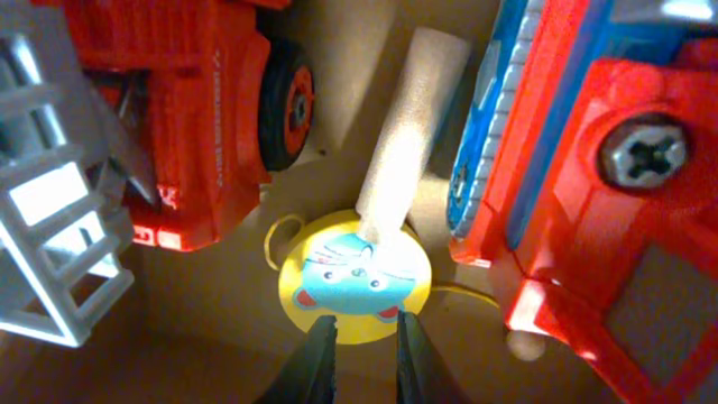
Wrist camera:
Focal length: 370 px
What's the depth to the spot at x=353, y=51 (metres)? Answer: 0.102 m.
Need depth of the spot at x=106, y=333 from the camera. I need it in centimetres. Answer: 13.6 cm.
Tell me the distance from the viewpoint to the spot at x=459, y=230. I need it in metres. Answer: 0.088 m.
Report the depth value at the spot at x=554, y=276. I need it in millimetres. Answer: 62 mm.
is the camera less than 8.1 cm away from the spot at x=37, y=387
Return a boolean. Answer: False
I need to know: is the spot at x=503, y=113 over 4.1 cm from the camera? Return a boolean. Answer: True
